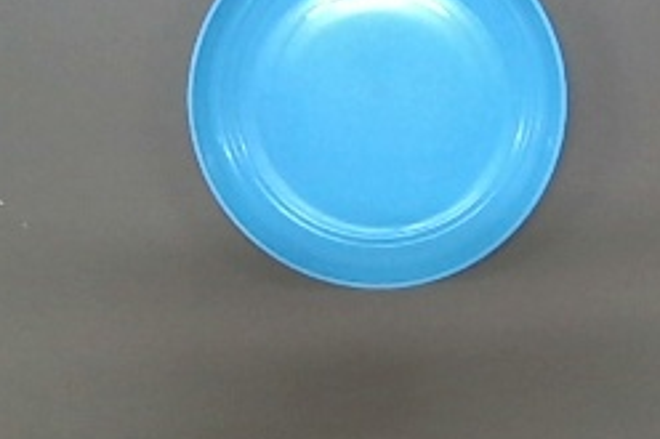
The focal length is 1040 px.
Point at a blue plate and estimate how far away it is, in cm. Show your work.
Location: (379, 70)
Endpoints: (190, 99), (565, 99)
Size in pixels = 565 - 190 = 375 px
Physical size ~ 19.6 cm
Distance from the camera = focal length * physical size / size in pixels = 1040 * 19.6 / 375 = 54.4 cm
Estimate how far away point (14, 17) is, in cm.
55.9
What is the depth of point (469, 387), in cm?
57.9
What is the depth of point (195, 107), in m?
0.538
